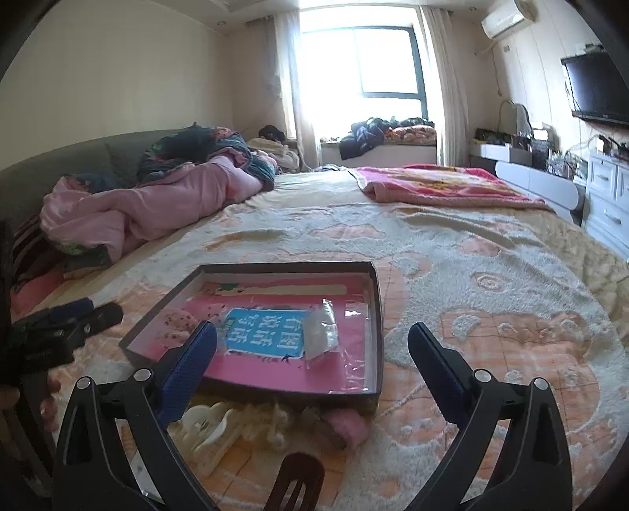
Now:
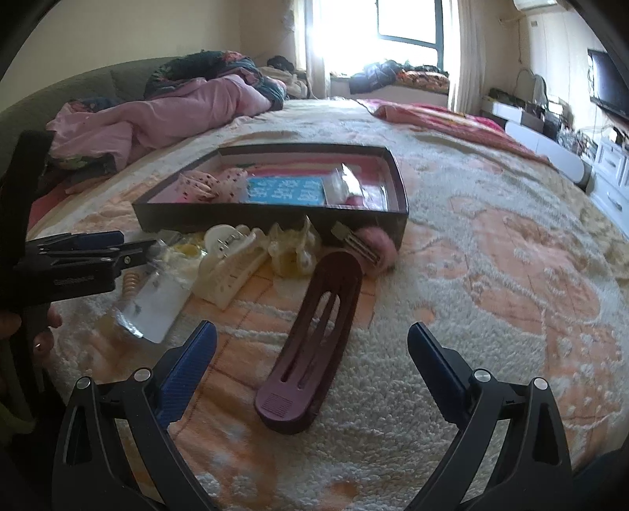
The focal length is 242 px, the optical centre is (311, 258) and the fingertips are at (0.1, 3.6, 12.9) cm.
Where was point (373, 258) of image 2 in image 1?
[341, 444]
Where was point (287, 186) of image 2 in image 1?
[268, 327]
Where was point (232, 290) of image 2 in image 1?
[214, 462]
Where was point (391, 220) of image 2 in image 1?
[360, 400]
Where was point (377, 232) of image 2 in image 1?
[344, 422]
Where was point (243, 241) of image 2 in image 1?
[217, 430]
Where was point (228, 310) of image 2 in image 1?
[213, 476]
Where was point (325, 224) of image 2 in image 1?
[297, 401]
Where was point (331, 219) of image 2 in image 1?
[300, 401]
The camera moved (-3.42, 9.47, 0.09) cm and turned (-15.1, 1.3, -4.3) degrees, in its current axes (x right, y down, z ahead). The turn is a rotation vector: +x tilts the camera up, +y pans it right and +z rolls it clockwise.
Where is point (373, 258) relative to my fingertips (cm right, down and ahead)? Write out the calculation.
Match in image 1: (341, 444)
Lens distortion: too large to triangulate
Estimated depth ≈ 16.4 cm
Right of the camera = (x - centre x) · depth / focal length = (373 - 311) · 16.4 / 242 = 4.2 cm
Down from the camera = (y - centre y) · depth / focal length = (258 - 258) · 16.4 / 242 = 0.0 cm
Offset = (right, down, depth) - fingertips = (4.2, 0.0, 16.4) - (0.1, 3.6, 12.9) = (4.1, -3.6, 3.5) cm
Between the fingers? no
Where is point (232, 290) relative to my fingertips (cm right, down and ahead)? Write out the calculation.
Match in image 1: (214, 462)
Lens distortion: too large to triangulate
Estimated depth ≈ 16.4 cm
Right of the camera ≈ -5.6 cm
Down from the camera ≈ 2.3 cm
Offset = (right, down, depth) - fingertips = (-5.6, 2.3, 16.4) - (0.1, 3.6, 12.9) = (-5.7, -1.3, 3.5) cm
Between the fingers? no
